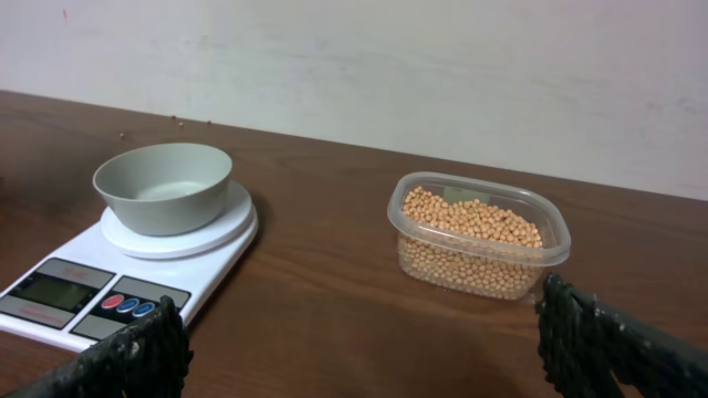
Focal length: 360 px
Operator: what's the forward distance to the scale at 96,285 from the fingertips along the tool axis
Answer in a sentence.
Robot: To be level with the scale at 96,285, the gripper must still advance 16.3 centimetres.
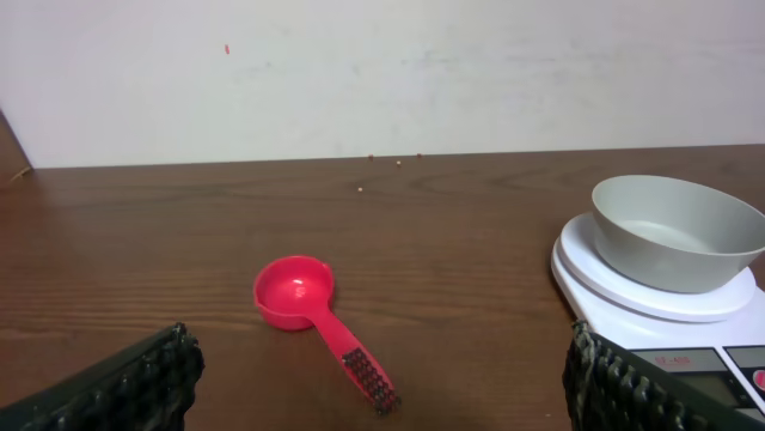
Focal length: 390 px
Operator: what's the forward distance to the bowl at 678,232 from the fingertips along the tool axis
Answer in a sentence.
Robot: To be level with the bowl at 678,232, the gripper must still advance 23.0 centimetres.
